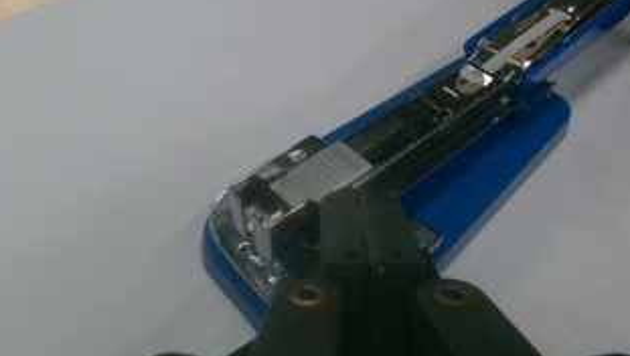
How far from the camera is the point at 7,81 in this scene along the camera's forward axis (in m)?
0.185

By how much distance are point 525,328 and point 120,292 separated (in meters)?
0.114

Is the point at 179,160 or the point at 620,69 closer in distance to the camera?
the point at 179,160

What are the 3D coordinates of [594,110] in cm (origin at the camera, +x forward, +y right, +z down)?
(17.3, 10.9, -2.6)

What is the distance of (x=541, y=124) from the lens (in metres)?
0.153

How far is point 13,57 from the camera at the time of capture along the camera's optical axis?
0.196 meters

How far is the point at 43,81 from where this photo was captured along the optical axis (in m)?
0.185

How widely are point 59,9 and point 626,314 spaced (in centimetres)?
26.6

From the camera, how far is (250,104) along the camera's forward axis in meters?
0.176

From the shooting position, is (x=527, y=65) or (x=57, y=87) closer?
(x=527, y=65)

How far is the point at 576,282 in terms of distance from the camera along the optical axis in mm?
126

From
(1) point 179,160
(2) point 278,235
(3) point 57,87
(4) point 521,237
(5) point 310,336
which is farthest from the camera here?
(3) point 57,87

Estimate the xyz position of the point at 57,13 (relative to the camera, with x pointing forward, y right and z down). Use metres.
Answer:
(0.218, -0.127, -0.081)

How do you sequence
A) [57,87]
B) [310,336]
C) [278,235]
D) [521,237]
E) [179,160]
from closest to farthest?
[310,336]
[278,235]
[521,237]
[179,160]
[57,87]

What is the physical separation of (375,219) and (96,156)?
118mm

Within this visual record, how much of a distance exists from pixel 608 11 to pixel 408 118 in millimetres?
97

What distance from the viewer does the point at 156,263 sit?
0.427 feet

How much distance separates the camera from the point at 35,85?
0.600 feet

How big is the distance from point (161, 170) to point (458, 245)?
0.102 m

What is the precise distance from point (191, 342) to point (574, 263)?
113 mm

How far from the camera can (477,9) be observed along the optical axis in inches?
8.64

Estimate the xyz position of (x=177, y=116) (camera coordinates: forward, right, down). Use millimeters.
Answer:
(171, -53, -24)

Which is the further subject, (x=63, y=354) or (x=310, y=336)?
(x=63, y=354)
